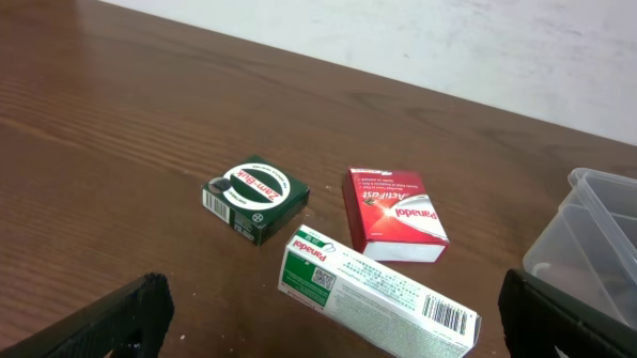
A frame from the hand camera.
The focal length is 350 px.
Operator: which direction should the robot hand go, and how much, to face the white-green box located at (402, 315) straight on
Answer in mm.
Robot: right 44, down 93
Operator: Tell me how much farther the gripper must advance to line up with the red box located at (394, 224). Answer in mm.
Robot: 161
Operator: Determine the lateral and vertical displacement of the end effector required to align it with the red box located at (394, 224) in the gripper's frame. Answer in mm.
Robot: right 54, down 94
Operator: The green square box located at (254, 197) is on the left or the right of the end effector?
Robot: left
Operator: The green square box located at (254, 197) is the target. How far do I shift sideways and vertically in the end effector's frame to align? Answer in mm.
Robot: left 58, down 73
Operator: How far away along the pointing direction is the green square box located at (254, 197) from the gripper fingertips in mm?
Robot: 169
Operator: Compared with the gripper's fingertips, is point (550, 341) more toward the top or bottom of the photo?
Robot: bottom
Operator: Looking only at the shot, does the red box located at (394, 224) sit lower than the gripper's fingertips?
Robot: no
